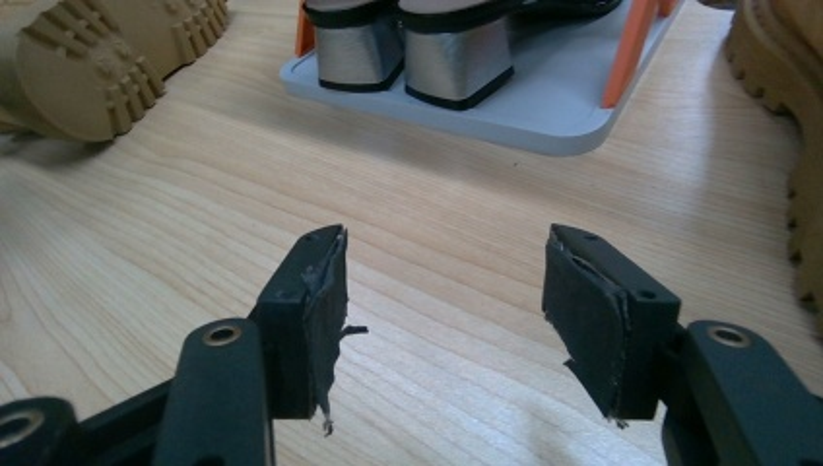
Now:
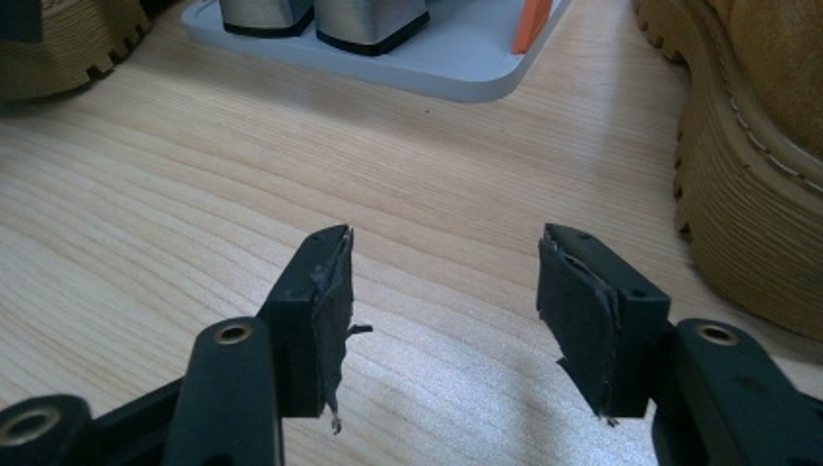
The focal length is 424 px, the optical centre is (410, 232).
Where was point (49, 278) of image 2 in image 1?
[173, 317]
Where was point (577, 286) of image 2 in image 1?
on the gripper
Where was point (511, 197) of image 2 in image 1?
hidden
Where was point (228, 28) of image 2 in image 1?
[322, 83]
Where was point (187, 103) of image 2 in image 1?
[286, 154]
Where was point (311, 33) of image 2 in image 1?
[399, 88]
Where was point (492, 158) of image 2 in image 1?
[584, 213]
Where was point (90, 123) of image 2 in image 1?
[202, 171]
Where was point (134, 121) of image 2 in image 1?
[240, 170]
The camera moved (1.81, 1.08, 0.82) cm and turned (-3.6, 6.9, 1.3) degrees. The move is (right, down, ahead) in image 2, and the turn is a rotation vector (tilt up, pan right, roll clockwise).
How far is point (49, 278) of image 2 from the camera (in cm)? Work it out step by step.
Match in image 1: (173, 317)
Lens distortion: small
With the camera's turn undone = (173, 317) rotated by (3.6, -6.9, -1.3) degrees = (106, 301)
Disparity in x = 106 - 49 = 57 px
Pixels from centre = 106 - 410 = -304 px
Depth = (focal length * move right - pixels from centre * move ahead) / disparity = (424 * 1.81 - (-304) * 0.82) / 57 = (767.44 - (-249.28)) / 57 = 1016.72 / 57 = 17.8 cm
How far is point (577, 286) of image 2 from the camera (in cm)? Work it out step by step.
Match in image 1: it moves with the camera, so can't triangulate
Estimated depth ≈ 8.1 cm
